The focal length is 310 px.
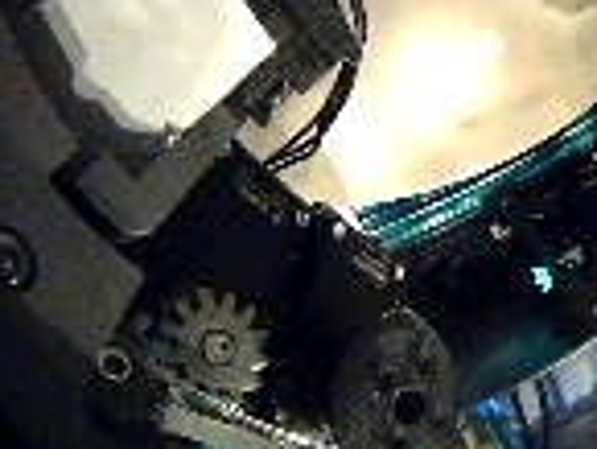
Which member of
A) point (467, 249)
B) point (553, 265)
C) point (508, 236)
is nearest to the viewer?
point (553, 265)

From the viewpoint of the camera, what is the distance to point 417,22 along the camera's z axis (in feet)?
0.46

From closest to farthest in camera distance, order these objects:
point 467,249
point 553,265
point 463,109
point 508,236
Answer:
point 463,109, point 553,265, point 508,236, point 467,249

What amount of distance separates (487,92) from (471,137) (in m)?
0.04

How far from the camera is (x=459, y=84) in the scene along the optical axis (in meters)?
0.17

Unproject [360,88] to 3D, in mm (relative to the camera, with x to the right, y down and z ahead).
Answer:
(34, -78, 174)

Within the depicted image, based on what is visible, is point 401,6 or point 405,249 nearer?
point 401,6

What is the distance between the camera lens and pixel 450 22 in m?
0.14

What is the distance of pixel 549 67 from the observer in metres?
0.16

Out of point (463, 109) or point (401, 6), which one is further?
point (463, 109)

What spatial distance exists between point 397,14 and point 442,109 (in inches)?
2.97

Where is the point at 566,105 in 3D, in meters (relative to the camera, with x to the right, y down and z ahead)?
(0.216, -0.073, 0.186)

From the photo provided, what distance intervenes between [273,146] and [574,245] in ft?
1.00

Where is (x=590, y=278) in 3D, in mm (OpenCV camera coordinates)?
(286, 102, 271)

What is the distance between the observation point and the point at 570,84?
0.17 metres

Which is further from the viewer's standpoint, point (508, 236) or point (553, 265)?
point (508, 236)

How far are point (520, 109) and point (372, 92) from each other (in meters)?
0.12

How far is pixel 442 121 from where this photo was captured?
19.3 cm

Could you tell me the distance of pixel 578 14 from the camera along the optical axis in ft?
0.41

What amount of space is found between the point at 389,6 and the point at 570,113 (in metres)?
0.20

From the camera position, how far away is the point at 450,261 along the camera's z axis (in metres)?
0.42

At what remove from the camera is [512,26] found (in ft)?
0.45

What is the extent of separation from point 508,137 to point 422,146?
7.6 cm
